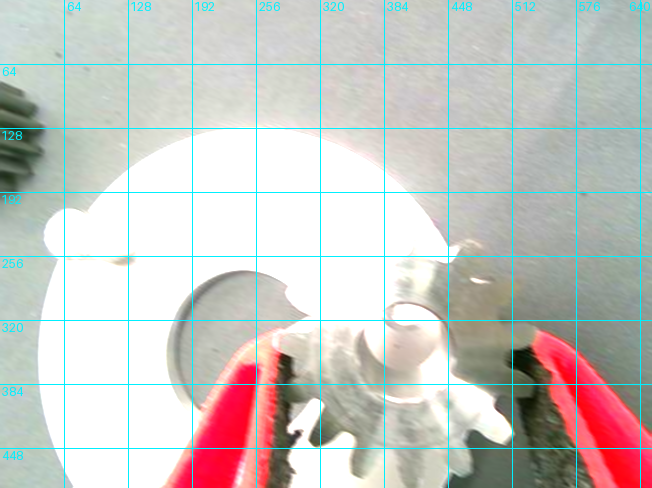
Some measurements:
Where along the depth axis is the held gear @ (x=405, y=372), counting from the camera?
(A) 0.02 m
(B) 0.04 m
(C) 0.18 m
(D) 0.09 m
D
